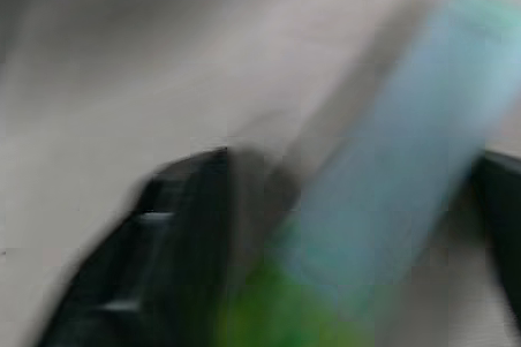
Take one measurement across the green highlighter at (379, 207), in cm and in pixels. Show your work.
Actual size ≈ 2.4 cm
Endpoints: (322, 168), (426, 239)
Size in the image = √((426 − 322)² + (239 − 168)²) = 126 px
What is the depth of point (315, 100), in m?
0.11
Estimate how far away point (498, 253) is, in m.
0.08
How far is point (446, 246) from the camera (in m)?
0.09
